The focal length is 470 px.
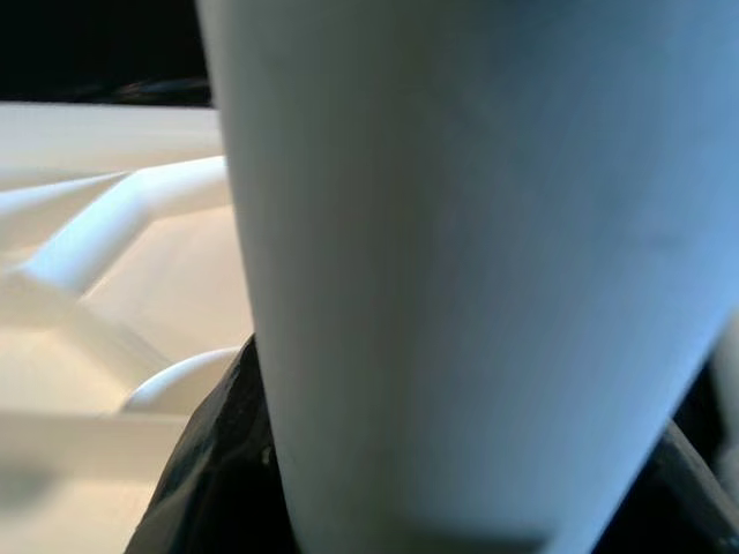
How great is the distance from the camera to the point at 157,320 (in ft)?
0.573

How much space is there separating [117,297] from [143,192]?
3.76 inches

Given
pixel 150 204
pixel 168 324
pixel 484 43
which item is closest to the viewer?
pixel 484 43

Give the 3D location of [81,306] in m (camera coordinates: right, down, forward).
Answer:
(-0.117, 0.014, 0.186)

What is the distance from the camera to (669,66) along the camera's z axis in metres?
0.038

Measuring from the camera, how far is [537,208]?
41 mm

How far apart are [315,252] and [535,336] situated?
0.024 m

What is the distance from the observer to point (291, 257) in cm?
5.1

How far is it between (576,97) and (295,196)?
0.027m

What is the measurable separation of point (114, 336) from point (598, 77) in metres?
0.176

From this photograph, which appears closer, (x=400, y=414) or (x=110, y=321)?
(x=400, y=414)

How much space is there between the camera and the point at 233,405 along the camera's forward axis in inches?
2.52

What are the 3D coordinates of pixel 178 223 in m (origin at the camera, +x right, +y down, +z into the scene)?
(-0.100, -0.025, 0.240)

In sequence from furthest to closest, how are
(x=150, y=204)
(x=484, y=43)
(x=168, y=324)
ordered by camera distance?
(x=150, y=204), (x=168, y=324), (x=484, y=43)

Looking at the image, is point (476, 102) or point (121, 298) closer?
point (476, 102)

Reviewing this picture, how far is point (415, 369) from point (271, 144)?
0.027 meters

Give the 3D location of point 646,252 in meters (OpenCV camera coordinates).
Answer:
(0.027, -0.002, 0.045)

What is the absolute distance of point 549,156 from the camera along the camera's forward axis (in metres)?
0.040

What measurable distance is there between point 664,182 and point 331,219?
0.031 metres

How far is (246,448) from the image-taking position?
2.34 inches

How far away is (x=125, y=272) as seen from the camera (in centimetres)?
20.4

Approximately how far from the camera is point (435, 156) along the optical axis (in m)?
0.040

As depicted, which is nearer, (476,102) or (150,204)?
(476,102)
